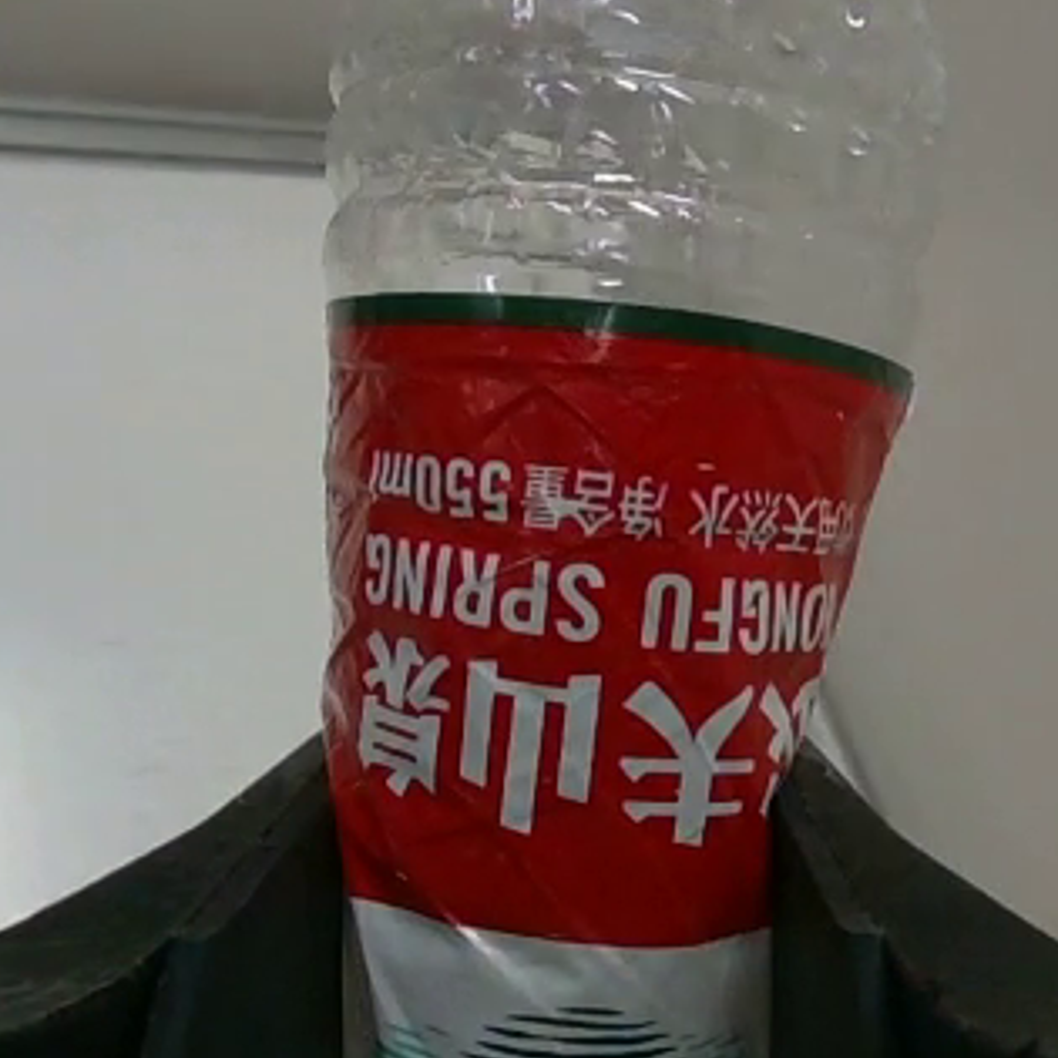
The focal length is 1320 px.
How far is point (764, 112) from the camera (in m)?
0.11
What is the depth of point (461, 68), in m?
0.10
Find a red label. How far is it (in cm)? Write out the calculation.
Location: (602, 505)
Endpoints: (560, 940), (623, 308)
Span in pixels = √((623 - 560)² + (940 - 308)²) = 635 px
Real span ≈ 5.1 cm
Distance from the camera = focal length · real span / span in pixels = 1320 · 5.1 / 635 = 10.6 cm
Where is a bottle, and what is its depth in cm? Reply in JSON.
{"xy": [639, 85], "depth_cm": 10.3}
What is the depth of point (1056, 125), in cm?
56.2
